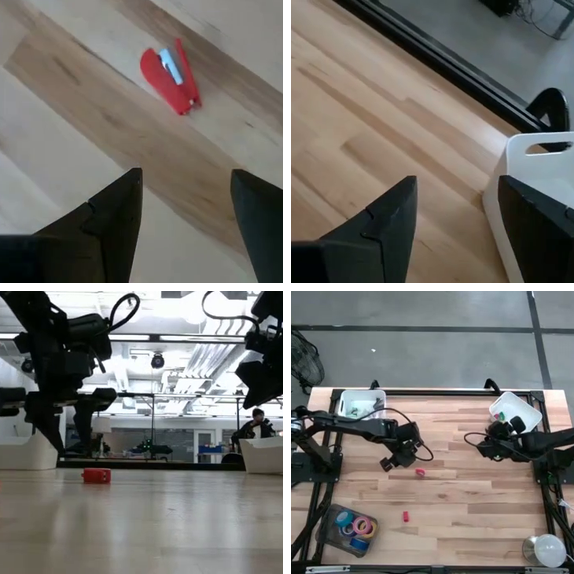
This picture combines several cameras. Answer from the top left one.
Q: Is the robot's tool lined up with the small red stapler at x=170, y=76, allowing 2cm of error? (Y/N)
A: N
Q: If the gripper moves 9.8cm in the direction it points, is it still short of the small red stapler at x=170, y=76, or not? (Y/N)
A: N
